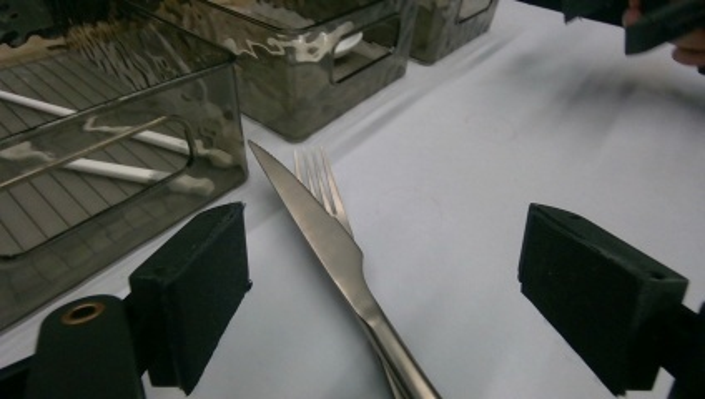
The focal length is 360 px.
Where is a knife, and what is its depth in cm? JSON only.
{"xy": [338, 253], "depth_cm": 17.3}
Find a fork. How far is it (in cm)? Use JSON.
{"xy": [311, 163], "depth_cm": 23.8}
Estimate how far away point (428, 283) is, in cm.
18.3
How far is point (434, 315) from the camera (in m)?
0.172
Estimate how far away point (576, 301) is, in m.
0.079
